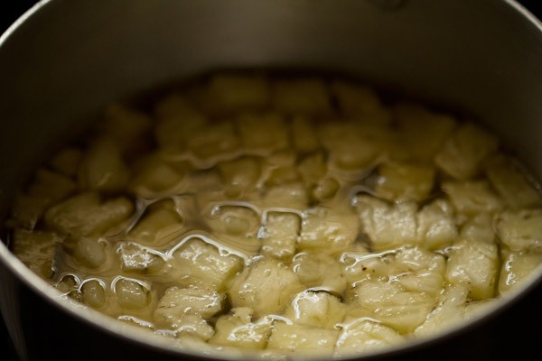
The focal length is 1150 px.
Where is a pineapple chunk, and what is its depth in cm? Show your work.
Location: (88, 215)
Endpoints: (45, 220), (133, 208)
Size in pixels = √((133 - 45)² + (220 - 208)²) = 89 px
Actual size ≈ 3.2 cm
Distance = focal length × actual size / size in pixels = 1150 × 3.2 / 89 = 41.3 cm
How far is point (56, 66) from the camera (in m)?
0.434
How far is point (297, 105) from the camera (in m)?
0.461
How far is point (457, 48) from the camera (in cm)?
44.8
